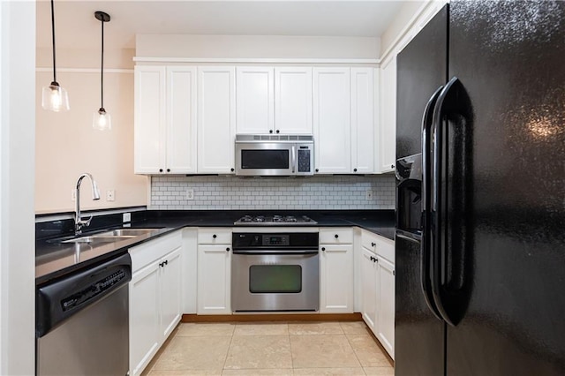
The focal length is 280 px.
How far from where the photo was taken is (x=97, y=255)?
125cm

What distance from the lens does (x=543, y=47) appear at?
49 centimetres

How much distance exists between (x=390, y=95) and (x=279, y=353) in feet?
7.66

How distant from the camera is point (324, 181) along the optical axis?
123 inches

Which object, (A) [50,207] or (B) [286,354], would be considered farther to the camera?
(A) [50,207]

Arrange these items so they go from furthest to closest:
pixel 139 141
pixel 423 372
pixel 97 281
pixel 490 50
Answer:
pixel 139 141 > pixel 97 281 > pixel 423 372 > pixel 490 50

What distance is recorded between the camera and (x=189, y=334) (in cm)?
233

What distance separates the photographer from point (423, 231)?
0.77 meters

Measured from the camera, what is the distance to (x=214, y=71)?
279cm

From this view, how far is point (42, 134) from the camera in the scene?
9.83ft

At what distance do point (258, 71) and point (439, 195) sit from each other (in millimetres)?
2473

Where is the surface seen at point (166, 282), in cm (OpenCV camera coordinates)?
(-87, 70, 212)

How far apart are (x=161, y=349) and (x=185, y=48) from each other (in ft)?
8.86

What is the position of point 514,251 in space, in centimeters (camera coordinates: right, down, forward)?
(45, 12, 55)

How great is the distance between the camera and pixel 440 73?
2.70ft

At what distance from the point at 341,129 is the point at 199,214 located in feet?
5.74

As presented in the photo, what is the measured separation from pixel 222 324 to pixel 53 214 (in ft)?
5.19

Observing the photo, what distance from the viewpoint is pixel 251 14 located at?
252 cm

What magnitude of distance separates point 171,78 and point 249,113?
0.83 metres

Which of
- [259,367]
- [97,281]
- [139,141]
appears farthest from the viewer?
[139,141]

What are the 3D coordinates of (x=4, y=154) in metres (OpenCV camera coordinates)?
(-0.63, -0.08, 0.64)

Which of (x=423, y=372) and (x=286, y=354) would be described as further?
(x=286, y=354)
